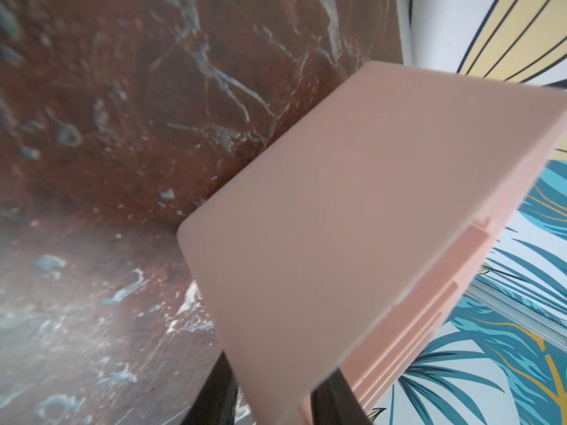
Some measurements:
Given the point at [444, 36] and the point at [13, 17], the farther one from the lens is the point at [444, 36].
The image puts the point at [324, 410] at a depth of 66mm.
The z-distance from the camera to the point at [59, 322] is 77mm.
Looking through the camera, the point at [72, 334] is about 82mm away.
The camera sees the point at [82, 175] at a depth of 65mm.
The camera is separated from the point at [171, 124] by 76mm.
Between the point at [444, 36] and the point at [82, 175], the distance is 219mm.
